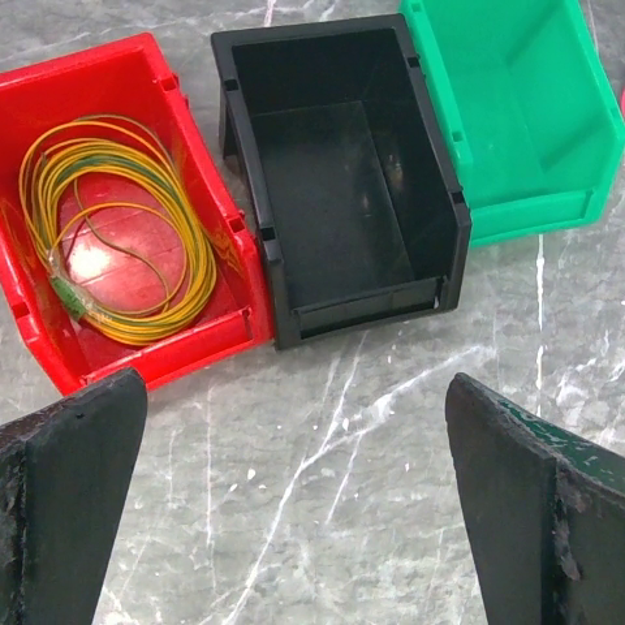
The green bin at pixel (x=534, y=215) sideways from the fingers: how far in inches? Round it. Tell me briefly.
It's 6 inches to the right.

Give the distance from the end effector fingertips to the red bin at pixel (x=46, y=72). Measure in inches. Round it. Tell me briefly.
Around 10 inches to the red bin at pixel (x=46, y=72).

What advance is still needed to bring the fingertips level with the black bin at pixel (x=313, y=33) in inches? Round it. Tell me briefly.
It's 10 inches.

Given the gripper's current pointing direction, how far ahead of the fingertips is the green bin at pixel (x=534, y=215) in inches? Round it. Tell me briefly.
Roughly 8 inches ahead of the tips.

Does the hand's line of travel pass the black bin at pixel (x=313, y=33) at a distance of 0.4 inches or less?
no

